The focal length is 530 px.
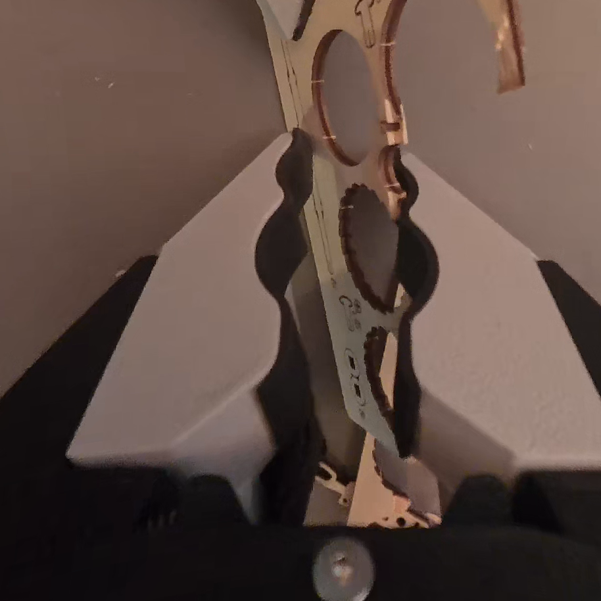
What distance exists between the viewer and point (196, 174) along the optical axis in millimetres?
166

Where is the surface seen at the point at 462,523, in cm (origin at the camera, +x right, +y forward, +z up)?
(1.7, 6.0, -2.3)

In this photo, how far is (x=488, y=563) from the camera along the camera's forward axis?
0.054 meters

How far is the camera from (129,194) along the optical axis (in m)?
0.173

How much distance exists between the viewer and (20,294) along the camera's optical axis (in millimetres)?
192

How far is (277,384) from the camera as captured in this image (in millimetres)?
77

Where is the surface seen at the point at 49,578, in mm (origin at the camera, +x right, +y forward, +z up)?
(-23, 57, -25)

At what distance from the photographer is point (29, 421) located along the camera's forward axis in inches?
2.90

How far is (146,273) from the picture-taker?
9.4cm

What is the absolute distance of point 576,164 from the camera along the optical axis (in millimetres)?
139

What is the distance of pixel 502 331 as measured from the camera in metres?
0.080
